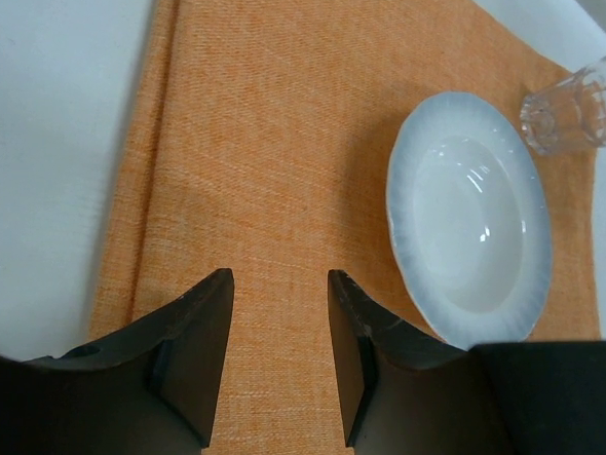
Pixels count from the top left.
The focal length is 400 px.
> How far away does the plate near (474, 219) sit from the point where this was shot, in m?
0.313m
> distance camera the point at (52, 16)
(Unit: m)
0.182m
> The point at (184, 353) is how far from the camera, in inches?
3.3in
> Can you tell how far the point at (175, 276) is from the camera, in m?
0.176m
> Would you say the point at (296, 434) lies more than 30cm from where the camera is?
No
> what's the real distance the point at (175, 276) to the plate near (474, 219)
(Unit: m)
0.236m
